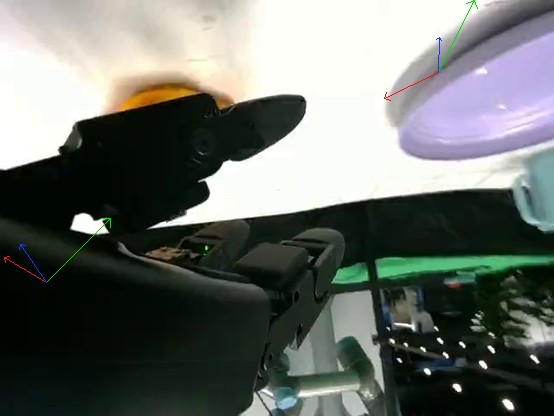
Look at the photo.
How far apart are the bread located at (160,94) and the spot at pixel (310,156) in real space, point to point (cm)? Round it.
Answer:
18 centimeters
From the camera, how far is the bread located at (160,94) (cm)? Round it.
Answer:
23 centimeters
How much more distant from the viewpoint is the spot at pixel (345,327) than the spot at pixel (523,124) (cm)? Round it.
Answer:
133 centimeters
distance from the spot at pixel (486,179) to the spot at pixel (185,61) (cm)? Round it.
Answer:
50 centimeters
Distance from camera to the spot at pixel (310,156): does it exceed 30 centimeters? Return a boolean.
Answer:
true
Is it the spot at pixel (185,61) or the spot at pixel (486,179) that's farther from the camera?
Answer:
the spot at pixel (486,179)
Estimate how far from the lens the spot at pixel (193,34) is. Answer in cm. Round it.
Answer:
19 centimeters
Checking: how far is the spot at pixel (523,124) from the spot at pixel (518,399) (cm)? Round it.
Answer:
501 centimeters
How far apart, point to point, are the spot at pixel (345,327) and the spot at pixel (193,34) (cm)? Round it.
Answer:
165 centimeters
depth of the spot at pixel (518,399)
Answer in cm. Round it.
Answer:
394 centimeters
